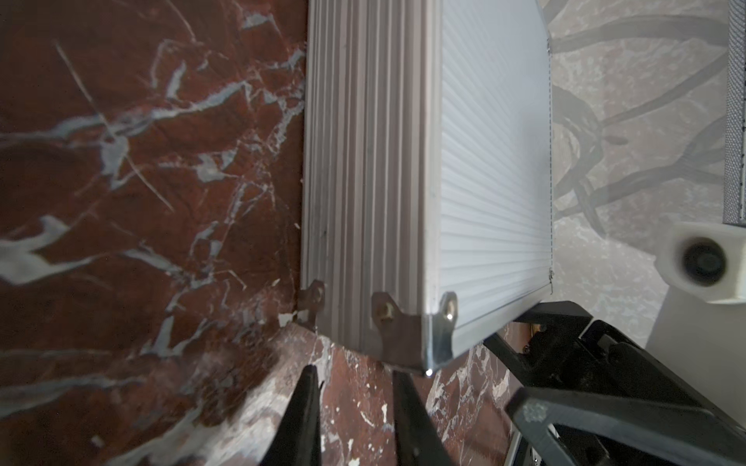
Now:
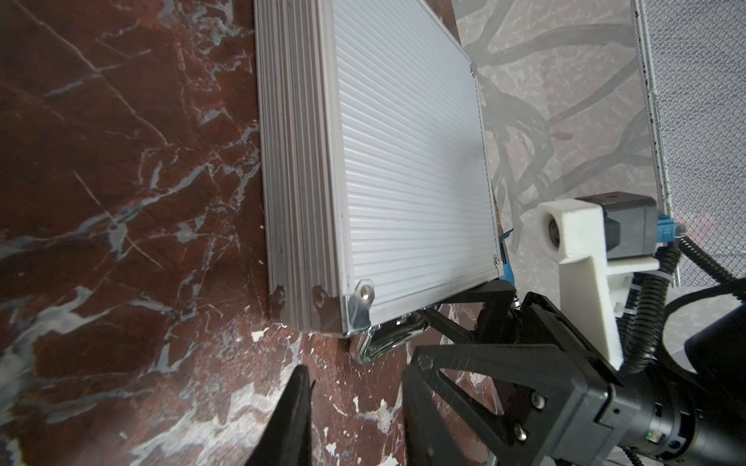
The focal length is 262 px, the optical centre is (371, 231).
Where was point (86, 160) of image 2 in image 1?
[77, 31]
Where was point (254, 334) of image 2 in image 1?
[281, 317]
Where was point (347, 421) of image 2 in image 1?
[373, 433]
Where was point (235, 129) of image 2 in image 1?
[283, 48]
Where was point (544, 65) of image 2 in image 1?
[608, 58]
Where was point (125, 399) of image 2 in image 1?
[104, 389]
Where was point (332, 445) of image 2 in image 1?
[355, 461]
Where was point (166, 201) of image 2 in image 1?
[186, 119]
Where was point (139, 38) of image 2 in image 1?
out of view
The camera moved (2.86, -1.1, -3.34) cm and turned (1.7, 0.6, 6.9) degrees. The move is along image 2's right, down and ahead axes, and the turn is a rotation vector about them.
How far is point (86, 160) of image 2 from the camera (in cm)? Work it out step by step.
Match in image 1: (77, 31)
Lens distortion: small, but non-square pixels can throw off triangulation
Estimated depth: about 10.1 cm
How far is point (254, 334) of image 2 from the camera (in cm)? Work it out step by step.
Match in image 1: (281, 317)
Lens distortion: small
Corrected for the turn = (281, 317) rotated by (-1.7, -0.6, -6.9) degrees = (289, 337)
Parallax in x = 289 - 254 = 35 px
Pixels from centre = 289 - 371 = -82 px
Depth = (focal length * move right - pixels from centre * move ahead) / parallax = (262 * 2.86 - (-82) * (-3.34)) / 35 = (749.32 - 273.88) / 35 = 475.44 / 35 = 13.6 cm
